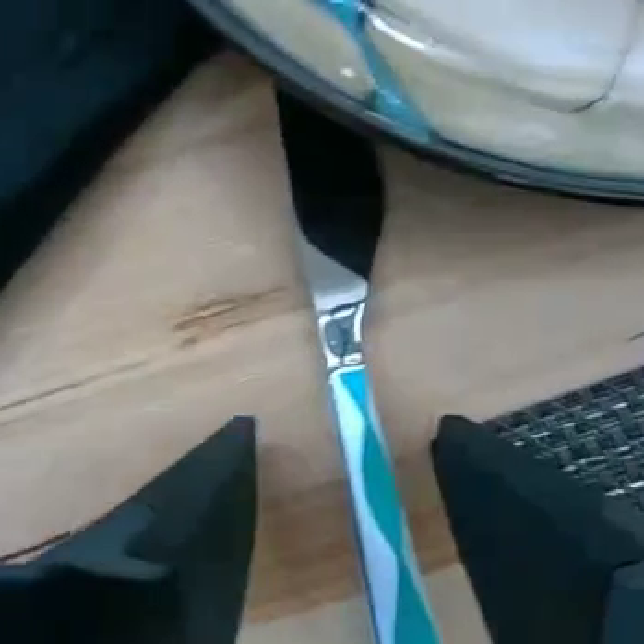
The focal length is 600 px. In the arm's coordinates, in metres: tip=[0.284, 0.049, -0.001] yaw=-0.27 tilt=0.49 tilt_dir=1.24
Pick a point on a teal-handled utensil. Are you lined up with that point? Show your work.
Teal-handled utensil: at (360, 484)
Where the gripper would land: (351, 442)
Gap right in the image ≈ 0.001 m
Gap up in the image ≈ -0.007 m
Image right, in the arm's axes = (cos(yaw), sin(yaw)) = (cos(-0.27), sin(-0.27)) = (0.964, -0.267)
Image up, in the arm's axes = (-sin(yaw), cos(yaw)) = (0.267, 0.964)
Move = gap right × image right + gap up × image up = 0.001 × (0.964, -0.267) + (-0.007) × (0.267, 0.964) = (-0.001, -0.007) m
Goal = tip + move = (0.284, 0.049) + (-0.001, -0.007) = (0.283, 0.042) m
Distance to move = √((-0.001)² + (-0.007)²) = 0.007 m
Lined up (within 0.02 m)? 0.007 < 0.02, so yes
